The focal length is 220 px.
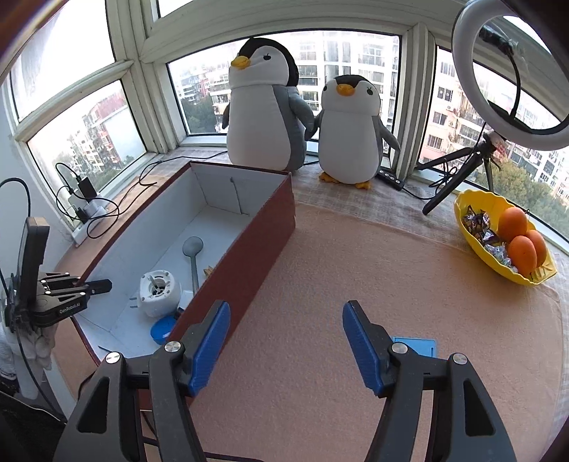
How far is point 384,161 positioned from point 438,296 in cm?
32.0

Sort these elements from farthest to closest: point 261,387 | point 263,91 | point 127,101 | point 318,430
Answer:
1. point 127,101
2. point 263,91
3. point 261,387
4. point 318,430

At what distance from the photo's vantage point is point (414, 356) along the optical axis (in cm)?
6.6

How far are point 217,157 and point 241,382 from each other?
53.1cm

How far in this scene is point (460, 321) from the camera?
0.216 meters

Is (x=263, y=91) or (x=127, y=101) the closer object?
(x=263, y=91)

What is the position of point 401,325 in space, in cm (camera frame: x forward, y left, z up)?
(23.1, -14.3, -9.7)

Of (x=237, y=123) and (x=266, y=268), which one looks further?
(x=237, y=123)

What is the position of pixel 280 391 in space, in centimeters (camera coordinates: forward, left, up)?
(20.0, 0.5, -15.7)

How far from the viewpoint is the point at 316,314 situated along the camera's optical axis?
0.255 meters

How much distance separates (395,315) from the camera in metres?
0.240

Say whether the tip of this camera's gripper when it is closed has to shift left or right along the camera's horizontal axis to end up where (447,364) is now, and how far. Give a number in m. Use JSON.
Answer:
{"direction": "right", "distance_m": 0.064}

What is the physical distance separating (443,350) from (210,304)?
27.8 centimetres

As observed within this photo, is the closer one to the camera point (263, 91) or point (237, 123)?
point (263, 91)

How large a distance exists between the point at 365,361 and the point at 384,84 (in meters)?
0.474

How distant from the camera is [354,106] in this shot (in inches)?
11.37

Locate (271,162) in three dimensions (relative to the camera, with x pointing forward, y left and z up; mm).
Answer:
(416, 28, 170)

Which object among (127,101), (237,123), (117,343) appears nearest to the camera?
(117,343)

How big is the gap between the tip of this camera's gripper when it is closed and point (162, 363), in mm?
81

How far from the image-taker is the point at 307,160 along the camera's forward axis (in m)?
0.475

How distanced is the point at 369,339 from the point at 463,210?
38.4 centimetres

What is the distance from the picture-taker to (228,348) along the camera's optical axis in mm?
235

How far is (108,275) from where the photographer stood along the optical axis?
0.235m

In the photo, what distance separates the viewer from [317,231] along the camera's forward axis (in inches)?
13.28

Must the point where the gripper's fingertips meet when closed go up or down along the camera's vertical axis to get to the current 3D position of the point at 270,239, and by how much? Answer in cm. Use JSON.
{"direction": "up", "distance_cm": 4.5}

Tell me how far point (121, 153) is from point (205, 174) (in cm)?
47.6

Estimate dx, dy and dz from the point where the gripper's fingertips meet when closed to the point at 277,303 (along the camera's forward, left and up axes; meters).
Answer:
(0.140, 0.011, -0.034)
